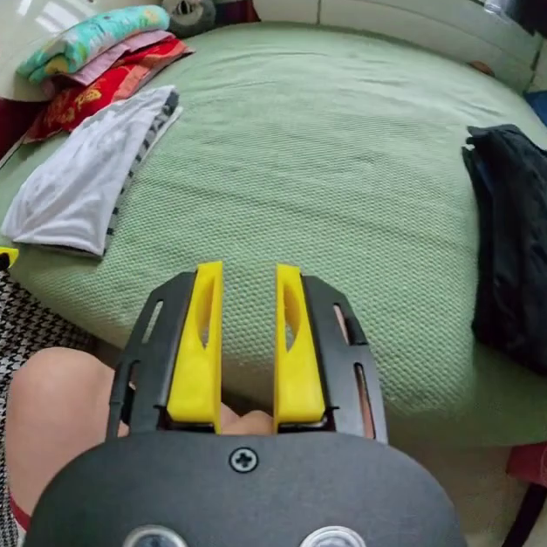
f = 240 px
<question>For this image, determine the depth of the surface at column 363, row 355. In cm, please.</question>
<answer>7.6cm</answer>
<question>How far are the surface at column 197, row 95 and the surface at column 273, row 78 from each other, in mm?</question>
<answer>193mm</answer>
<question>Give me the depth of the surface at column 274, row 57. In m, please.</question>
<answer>0.596m</answer>
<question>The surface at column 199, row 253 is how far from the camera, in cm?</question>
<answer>29.2cm</answer>
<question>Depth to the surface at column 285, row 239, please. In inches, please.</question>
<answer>11.7in</answer>
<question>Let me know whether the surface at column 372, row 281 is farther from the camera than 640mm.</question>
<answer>No</answer>
